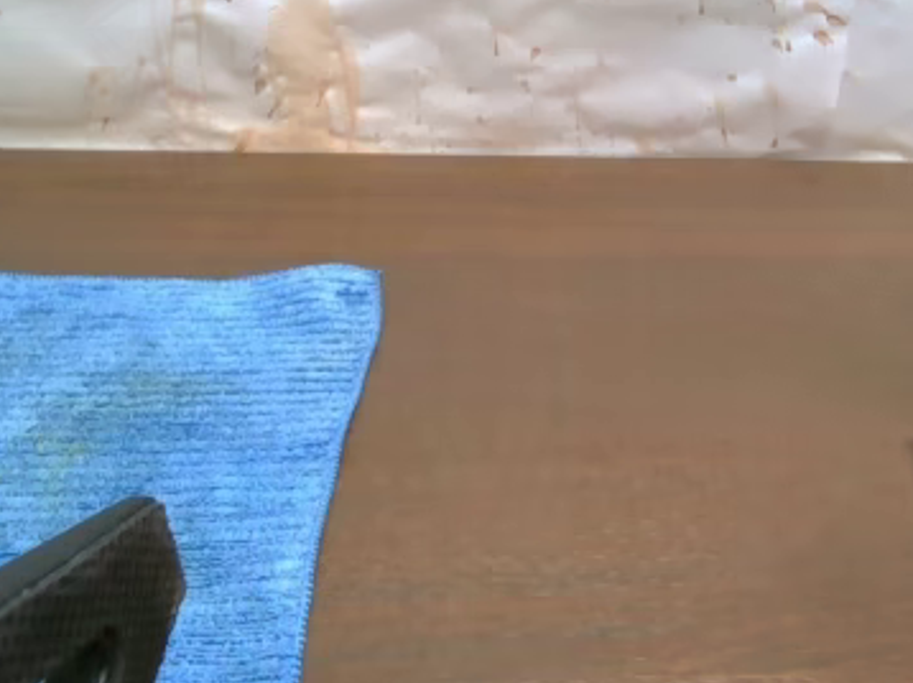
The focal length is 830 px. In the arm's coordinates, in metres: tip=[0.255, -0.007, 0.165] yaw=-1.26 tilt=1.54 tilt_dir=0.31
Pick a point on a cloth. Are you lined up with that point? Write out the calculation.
Cloth: pixel (39, 457)
Spot straight below the gripper: below the picture
Error right in the picture ≈ -0.206 m
Error up in the picture ≈ 0.165 m
Picture right, in the arm's axes = (cos(yaw), sin(yaw)) = (cos(-1.26), sin(-1.26)) = (0.306, -0.952)
Picture up, in the arm's axes = (-sin(yaw), cos(yaw)) = (0.952, 0.306)
Move = error right * picture right + error up * picture up = -0.206 * (0.306, -0.952) + 0.165 * (0.952, 0.306) = (0.094, 0.247) m
Target = tip + move = (0.255, -0.007) + (0.094, 0.247) = (0.349, 0.240) m
Distance to move = sqrt(0.094^2 + 0.247^2) = 0.264 m
Lined up (within 0.02 m)? 0.264 >= 0.02, so no
